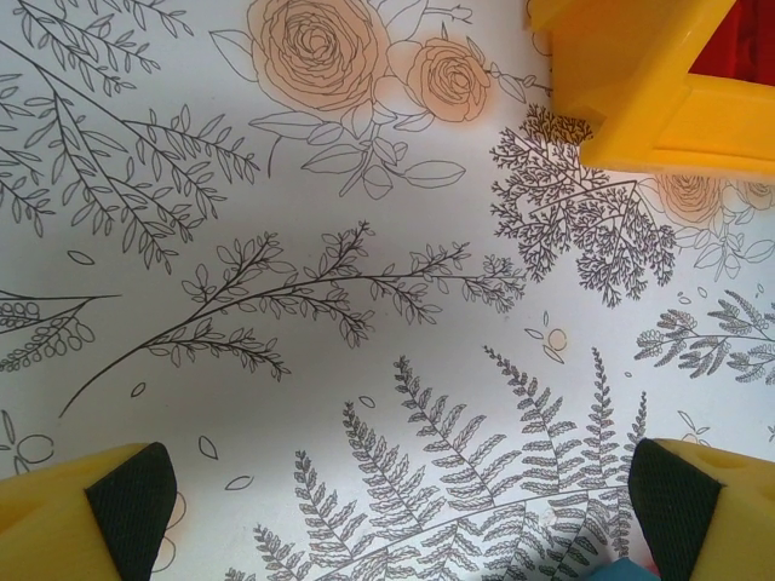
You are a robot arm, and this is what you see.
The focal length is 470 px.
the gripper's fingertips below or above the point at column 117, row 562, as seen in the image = Above
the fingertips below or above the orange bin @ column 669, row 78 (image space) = Below
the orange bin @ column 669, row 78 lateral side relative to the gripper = Right
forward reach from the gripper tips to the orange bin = 54 mm
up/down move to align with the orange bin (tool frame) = Up: 69 mm
